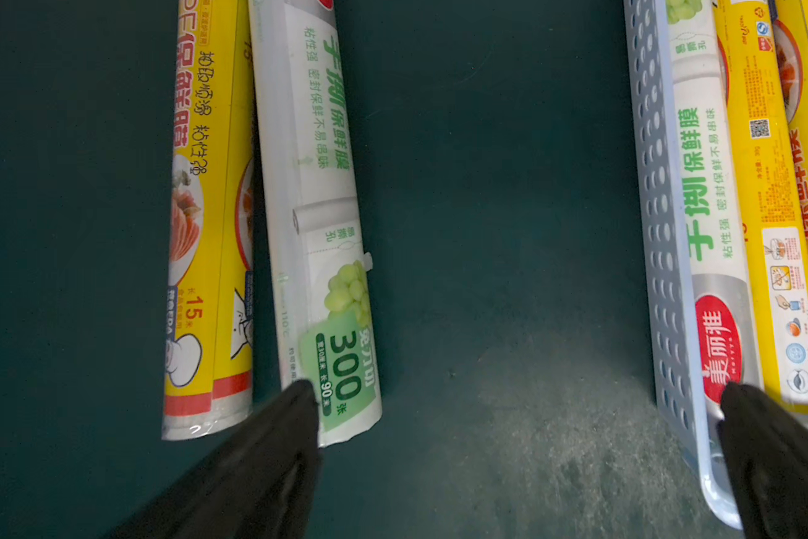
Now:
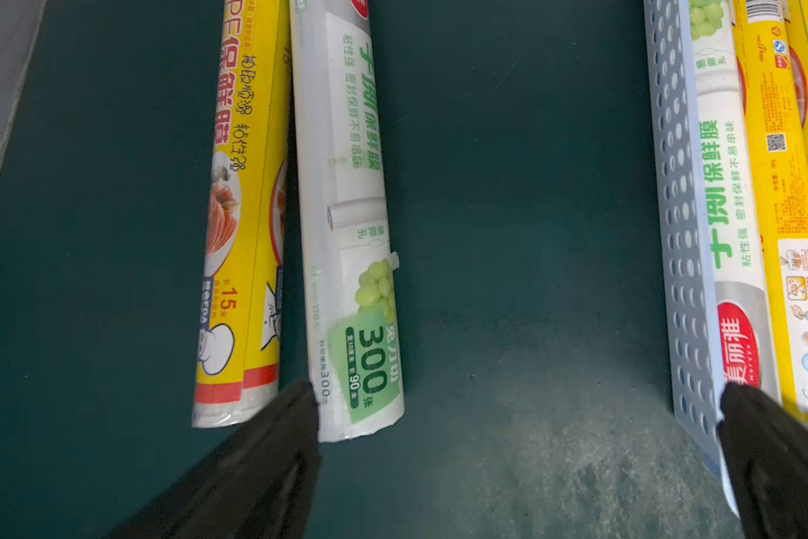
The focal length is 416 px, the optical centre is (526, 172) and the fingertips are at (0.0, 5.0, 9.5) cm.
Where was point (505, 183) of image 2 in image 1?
[482, 177]
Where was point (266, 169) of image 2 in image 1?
[229, 172]
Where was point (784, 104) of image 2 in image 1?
[768, 89]
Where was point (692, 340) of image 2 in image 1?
[672, 334]
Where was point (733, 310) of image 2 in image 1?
[714, 302]
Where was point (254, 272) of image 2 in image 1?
[220, 279]
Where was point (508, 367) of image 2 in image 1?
[489, 364]
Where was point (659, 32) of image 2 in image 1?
[637, 16]
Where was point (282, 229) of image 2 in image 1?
[250, 233]
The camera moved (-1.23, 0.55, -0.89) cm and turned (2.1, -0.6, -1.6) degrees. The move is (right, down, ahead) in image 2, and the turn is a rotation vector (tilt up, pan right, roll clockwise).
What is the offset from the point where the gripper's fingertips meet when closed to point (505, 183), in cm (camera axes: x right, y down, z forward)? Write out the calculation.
In image 1: (482, 177)
Lens distortion: small
With the camera's turn undone = (482, 177) rotated by (-2.1, 0.6, 1.6) degrees = (486, 191)
Shift in x = 486 - 505 = -19 px
Pixels from centre = 486 - 526 = -40 px
Depth = (focal length * move right - pixels from centre * move ahead) / shift = (416 * (-1.23) - (-40) * (-0.89)) / (-19) = (-511.68 - 35.6) / (-19) = -547.28 / (-19) = 28.8 cm
Right of the camera = (x - centre x) * depth / focal length = (505 - 526) * 28.8 / 416 = -1.5 cm
Down from the camera = (y - centre y) * depth / focal length = (183 - 172) * 28.8 / 416 = 0.8 cm
Offset = (right, down, depth) - fingertips = (-1.5, 0.8, 28.8) - (0.0, 5.0, 9.5) = (-1.5, -4.2, 19.3) cm
Would the fingertips close on that exact spot? no
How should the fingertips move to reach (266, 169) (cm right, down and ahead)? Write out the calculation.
In image 1: (229, 172)
Lens distortion: small
With the camera's turn undone = (229, 172) rotated by (-2.1, 0.6, 1.6) degrees = (235, 179)
Shift in x = 235 - 266 = -31 px
Pixels from centre = 235 - 526 = -291 px
Depth = (focal length * move right - pixels from centre * move ahead) / shift = (416 * (-1.23) - (-291) * (-0.89)) / (-31) = (-511.68 - 258.99) / (-31) = -770.67 / (-31) = 24.9 cm
Right of the camera = (x - centre x) * depth / focal length = (266 - 526) * 24.9 / 416 = -15.6 cm
Down from the camera = (y - centre y) * depth / focal length = (169 - 172) * 24.9 / 416 = -0.2 cm
Offset = (right, down, depth) - fingertips = (-15.6, -0.2, 24.9) - (0.0, 5.0, 9.5) = (-15.6, -5.2, 15.4) cm
Would the fingertips close on that exact spot? no
